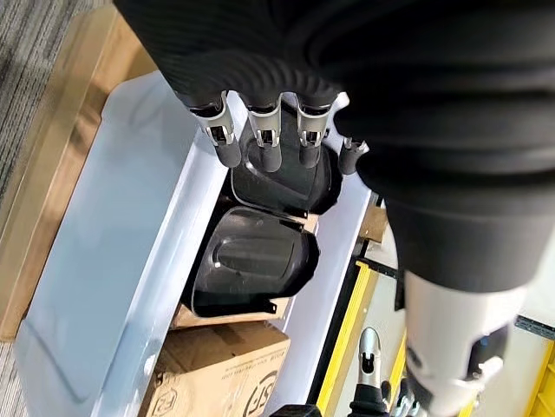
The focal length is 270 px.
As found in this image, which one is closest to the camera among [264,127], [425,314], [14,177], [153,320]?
[425,314]

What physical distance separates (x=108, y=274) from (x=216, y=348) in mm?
171

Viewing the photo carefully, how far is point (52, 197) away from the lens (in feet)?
1.203

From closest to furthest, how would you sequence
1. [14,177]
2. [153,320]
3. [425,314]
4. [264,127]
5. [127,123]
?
1. [425,314]
2. [264,127]
3. [153,320]
4. [127,123]
5. [14,177]

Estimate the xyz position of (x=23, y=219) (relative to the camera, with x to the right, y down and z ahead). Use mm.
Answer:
(-363, -8, 380)

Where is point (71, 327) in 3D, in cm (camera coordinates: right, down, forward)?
(-20.7, 10.0, 26.7)

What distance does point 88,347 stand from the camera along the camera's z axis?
0.235m

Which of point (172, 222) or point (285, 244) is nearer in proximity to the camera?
point (172, 222)

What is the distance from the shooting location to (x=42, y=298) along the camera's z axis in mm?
342

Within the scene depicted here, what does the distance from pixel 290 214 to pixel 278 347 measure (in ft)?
0.722

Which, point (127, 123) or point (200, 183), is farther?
point (127, 123)

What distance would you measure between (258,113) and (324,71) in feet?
0.273

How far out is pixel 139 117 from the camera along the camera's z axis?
1.012ft

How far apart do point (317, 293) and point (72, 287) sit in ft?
1.348

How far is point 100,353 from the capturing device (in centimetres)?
22.0

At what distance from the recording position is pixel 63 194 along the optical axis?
37.4 centimetres

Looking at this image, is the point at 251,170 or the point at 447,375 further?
the point at 251,170

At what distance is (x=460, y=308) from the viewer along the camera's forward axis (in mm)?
62

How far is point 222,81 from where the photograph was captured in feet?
0.290

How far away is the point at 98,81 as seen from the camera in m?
0.378

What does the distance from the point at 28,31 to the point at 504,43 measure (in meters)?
0.634

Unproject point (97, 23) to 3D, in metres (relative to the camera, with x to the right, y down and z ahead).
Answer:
(-0.272, -0.293, 0.396)

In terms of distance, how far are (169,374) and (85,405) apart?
0.263ft
